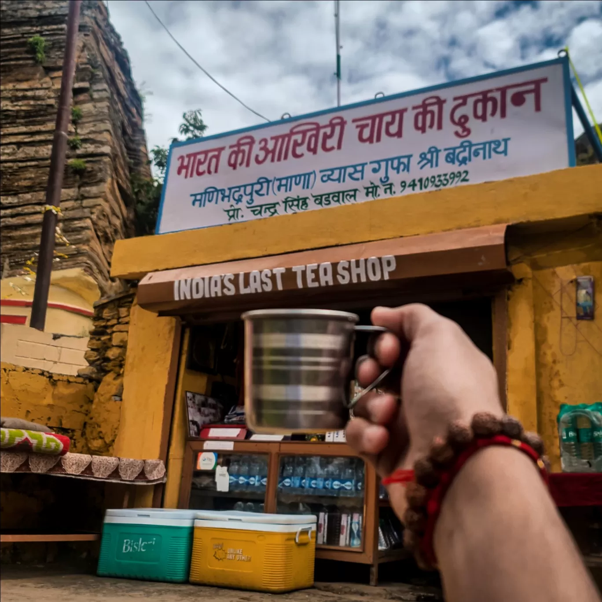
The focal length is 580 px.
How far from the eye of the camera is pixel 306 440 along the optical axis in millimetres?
4387

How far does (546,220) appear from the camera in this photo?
139 inches

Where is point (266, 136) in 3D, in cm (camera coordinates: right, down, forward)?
(-30, -142, 497)

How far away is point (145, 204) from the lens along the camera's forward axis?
14047 millimetres

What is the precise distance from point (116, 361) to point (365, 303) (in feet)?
8.32

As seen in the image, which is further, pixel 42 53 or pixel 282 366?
pixel 42 53

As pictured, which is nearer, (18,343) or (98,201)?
(18,343)

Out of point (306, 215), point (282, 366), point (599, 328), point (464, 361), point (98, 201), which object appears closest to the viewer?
point (464, 361)

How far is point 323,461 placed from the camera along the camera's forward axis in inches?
175

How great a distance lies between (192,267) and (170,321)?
1.81ft

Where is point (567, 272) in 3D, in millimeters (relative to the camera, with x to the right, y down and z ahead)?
(1648, -178, 3572)

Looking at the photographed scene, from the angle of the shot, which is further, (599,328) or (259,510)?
(259,510)

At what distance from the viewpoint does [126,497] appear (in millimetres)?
4465

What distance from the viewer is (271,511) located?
4.36 m

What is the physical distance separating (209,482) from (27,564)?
153cm

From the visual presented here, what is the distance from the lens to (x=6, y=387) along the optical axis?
4.79 metres

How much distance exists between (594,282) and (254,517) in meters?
2.61

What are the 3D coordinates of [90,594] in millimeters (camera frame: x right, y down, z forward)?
(-1241, 1732, 3416)

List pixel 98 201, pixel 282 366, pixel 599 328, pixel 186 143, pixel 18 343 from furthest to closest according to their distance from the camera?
1. pixel 98 201
2. pixel 18 343
3. pixel 186 143
4. pixel 599 328
5. pixel 282 366

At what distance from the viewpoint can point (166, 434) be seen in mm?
4711

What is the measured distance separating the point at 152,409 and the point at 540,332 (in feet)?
10.1

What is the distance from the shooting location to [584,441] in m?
3.20

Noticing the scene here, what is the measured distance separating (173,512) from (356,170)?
285 centimetres
